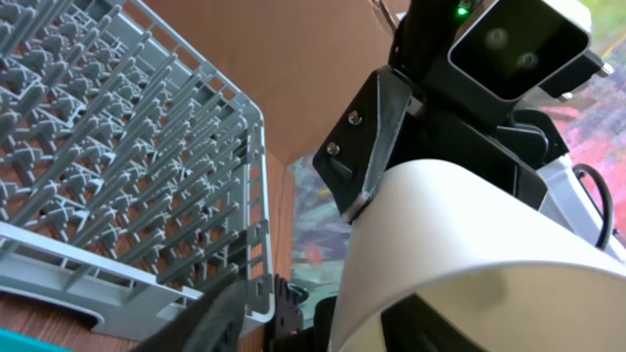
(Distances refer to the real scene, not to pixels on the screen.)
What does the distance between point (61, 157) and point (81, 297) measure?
174 millimetres

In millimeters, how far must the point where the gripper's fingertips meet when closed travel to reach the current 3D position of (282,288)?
478

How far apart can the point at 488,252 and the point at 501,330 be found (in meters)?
0.06

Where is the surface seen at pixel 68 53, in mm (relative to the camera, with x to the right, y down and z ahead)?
(-338, -171, 434)

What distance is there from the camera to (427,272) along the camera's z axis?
70 millimetres

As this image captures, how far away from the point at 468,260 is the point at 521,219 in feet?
0.09

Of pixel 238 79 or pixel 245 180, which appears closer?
pixel 245 180

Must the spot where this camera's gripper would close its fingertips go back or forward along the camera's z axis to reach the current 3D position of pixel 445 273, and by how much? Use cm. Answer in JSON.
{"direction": "back", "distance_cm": 2.8}

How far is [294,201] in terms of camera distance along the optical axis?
849 millimetres

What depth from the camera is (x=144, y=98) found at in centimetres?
54.0

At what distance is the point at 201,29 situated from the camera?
68.6 cm

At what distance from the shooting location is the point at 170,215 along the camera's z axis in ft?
1.54

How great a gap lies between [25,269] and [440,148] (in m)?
0.32

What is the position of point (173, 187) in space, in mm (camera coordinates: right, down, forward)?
(-222, 16, 500)

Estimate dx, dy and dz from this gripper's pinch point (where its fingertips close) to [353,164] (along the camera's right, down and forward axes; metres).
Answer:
(0.018, -0.039, 0.043)

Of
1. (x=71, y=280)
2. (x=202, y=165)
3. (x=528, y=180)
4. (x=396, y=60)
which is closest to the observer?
(x=528, y=180)

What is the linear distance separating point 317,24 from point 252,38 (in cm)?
14.7

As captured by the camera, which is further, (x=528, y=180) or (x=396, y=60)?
(x=396, y=60)

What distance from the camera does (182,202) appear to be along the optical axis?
498 mm

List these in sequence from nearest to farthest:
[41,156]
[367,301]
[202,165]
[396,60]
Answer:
[367,301] < [396,60] < [41,156] < [202,165]

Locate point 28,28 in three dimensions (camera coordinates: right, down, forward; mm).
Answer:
(-382, -199, 422)

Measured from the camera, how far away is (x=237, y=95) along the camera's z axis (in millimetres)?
689

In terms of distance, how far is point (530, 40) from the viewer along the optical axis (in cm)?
13.9

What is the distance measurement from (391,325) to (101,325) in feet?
1.14

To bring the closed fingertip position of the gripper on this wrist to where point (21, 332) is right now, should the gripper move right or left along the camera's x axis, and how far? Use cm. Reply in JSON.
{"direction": "left", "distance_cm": 25.6}

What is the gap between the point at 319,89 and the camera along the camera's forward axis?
79.3cm

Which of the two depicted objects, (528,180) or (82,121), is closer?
(528,180)
